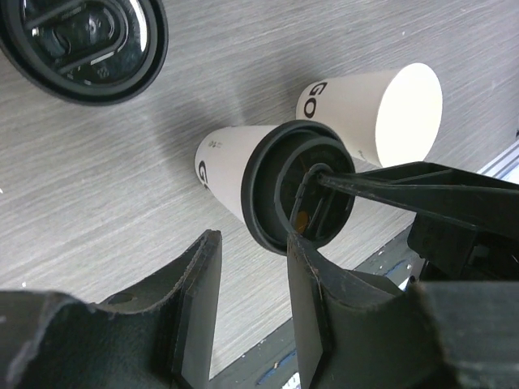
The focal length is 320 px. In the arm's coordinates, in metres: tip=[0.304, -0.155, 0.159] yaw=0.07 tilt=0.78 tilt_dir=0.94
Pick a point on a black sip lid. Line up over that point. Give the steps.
Black sip lid: pixel (284, 198)
Spot straight below the gripper: (158, 172)
Gap right in the picture ≈ 0.040 m
Gap up in the picture ≈ 0.003 m
Picture right, in the arm's axes = (cos(yaw), sin(yaw)) = (cos(0.07), sin(0.07)) = (0.998, 0.070)
Picture up, in the arm's axes = (-sin(yaw), cos(yaw)) = (-0.070, 0.998)
Move = gap right × picture right + gap up × picture up = 0.040 × (0.998, 0.070) + 0.003 × (-0.070, 0.998) = (0.040, 0.006) m
New position = tip + move = (0.304, -0.155) + (0.040, 0.006) = (0.344, -0.149) m
Distance to move = √(0.040² + 0.006²) = 0.040 m
Lined up already (within 0.02 m)? 0.040 ≥ 0.02, so no
